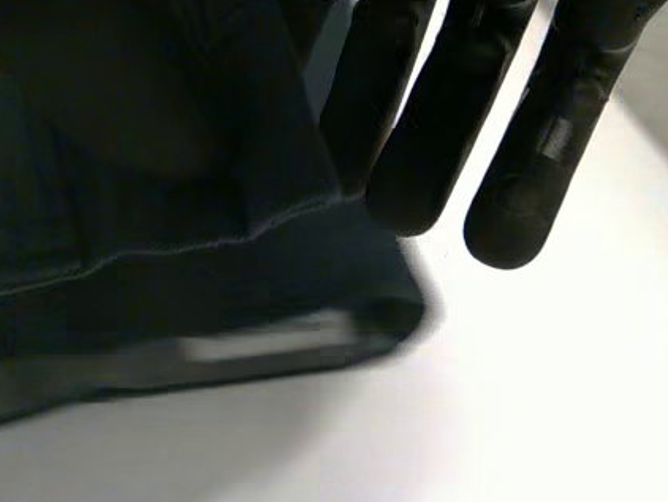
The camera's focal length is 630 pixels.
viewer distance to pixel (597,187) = 0.57 m.
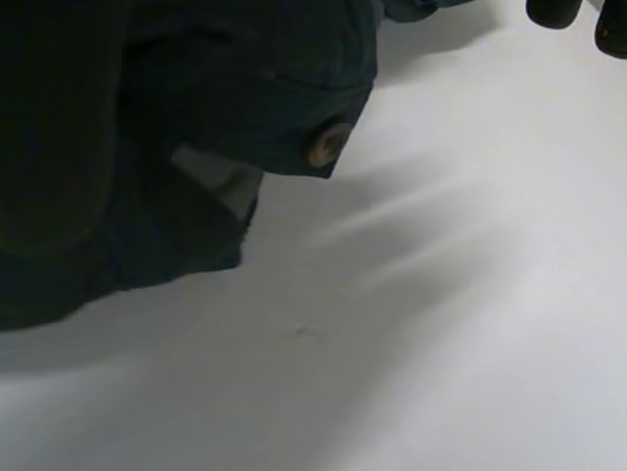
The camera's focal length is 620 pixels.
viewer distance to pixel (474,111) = 0.47 m.
